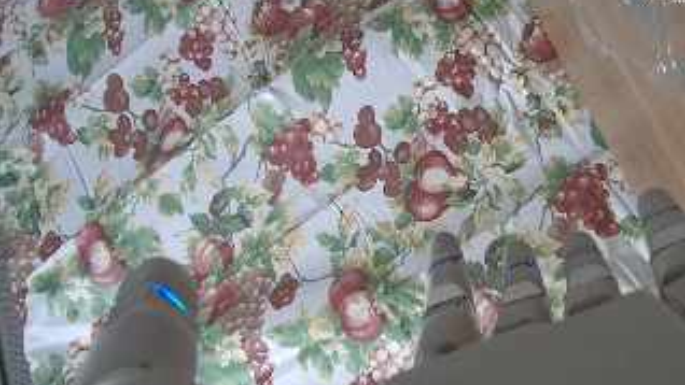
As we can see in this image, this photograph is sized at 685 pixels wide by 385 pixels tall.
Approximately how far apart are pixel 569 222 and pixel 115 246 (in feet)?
2.137

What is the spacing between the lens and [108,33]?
882mm

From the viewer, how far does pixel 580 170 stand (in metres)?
0.567

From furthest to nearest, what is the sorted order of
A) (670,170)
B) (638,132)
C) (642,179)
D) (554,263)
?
1. (554,263)
2. (642,179)
3. (638,132)
4. (670,170)

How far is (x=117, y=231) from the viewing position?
78.9 centimetres

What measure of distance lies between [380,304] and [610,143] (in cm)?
33.9

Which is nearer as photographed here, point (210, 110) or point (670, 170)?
point (670, 170)

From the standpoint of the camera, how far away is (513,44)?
0.621m

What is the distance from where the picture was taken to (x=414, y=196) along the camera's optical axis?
2.111ft

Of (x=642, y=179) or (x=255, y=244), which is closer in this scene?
(x=642, y=179)

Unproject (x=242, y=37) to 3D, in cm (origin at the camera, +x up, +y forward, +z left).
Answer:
(22.3, 80.2, 14.6)

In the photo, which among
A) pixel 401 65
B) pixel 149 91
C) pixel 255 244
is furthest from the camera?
pixel 149 91

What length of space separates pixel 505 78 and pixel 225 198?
43.7cm

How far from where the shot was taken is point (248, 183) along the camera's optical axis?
75.1 cm

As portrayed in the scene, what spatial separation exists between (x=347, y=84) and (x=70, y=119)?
47.4cm

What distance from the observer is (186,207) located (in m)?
0.770

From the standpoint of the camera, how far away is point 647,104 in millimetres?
381

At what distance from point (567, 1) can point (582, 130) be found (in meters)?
0.174

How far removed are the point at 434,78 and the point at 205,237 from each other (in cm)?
40.1

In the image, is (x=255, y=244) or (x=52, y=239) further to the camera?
(x=52, y=239)

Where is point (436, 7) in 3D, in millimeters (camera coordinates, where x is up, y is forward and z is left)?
(239, 663, -136)

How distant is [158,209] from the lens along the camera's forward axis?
777mm

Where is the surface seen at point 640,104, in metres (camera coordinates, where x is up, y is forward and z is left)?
(0.076, 0.399, -0.276)
